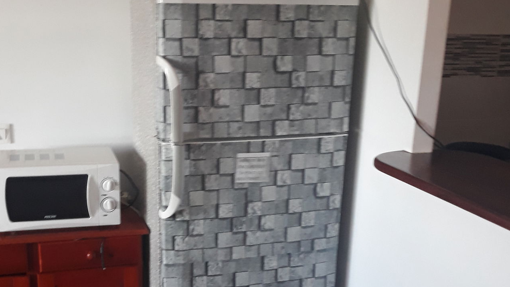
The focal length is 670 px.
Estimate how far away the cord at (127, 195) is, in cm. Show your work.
Opposite edges: (124, 170), (125, 205)
Real size ≈ 14.9 cm
Size in pixels = √((125 - 124)² + (205 - 170)²) = 35 px
Depth = focal length · real size / size in pixels = 670 · 14.9 / 35 = 285.2 cm
